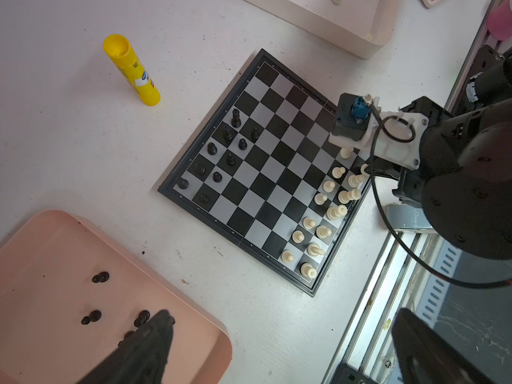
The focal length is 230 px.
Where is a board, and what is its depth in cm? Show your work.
Pixel: (260, 202)
Edges: (209, 119), (352, 219)
Span in the image = √((352 − 209)² + (219 − 119)²) = 174 px
True span ≈ 24.6 cm
Depth = focal length × true span ÷ span in the image = 230 × 24.6 ÷ 174 = 32.5 cm
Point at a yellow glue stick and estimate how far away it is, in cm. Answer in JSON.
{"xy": [118, 48], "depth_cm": 23.9}
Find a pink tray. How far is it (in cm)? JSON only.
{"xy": [25, 347], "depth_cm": 26.5}
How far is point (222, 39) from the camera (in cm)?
35.8
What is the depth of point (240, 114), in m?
0.33
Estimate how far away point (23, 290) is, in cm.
27.1
